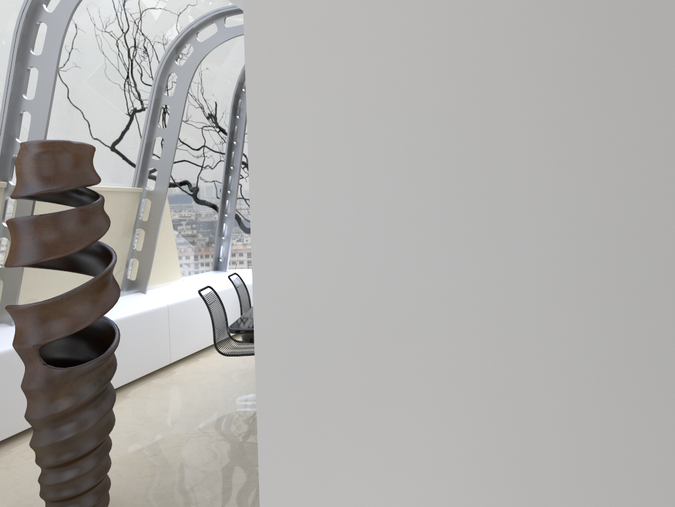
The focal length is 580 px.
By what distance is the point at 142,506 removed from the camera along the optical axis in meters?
2.99

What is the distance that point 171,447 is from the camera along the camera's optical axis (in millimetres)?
3731

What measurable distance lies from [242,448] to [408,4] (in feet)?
12.3

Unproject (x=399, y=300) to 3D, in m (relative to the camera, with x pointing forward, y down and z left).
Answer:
(0.27, 0.02, -0.03)

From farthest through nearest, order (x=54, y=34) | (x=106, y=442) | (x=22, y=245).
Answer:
(x=54, y=34), (x=106, y=442), (x=22, y=245)

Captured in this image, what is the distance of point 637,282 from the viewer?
0.24 m

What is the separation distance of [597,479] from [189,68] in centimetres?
553

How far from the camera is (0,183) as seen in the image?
3958 millimetres

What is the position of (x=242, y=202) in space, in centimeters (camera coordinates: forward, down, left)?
(725, -63, 118)

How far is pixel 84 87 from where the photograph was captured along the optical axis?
4543 mm

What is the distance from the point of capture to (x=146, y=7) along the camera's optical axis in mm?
4627

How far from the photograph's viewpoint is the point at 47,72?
12.7 feet

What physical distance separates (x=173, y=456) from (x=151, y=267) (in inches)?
111

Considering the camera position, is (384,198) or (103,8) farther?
(103,8)

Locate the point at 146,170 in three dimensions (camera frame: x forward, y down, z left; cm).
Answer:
(550, -78, 180)

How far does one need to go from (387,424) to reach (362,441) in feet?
0.05

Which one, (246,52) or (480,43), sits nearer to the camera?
(480,43)

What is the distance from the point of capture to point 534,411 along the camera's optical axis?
258 millimetres

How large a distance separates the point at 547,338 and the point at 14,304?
4.53 meters

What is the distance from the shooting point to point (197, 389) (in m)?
4.92

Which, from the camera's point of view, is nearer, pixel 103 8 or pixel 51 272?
pixel 103 8

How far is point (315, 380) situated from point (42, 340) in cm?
264

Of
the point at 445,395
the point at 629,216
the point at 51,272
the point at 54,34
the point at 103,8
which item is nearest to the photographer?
the point at 629,216
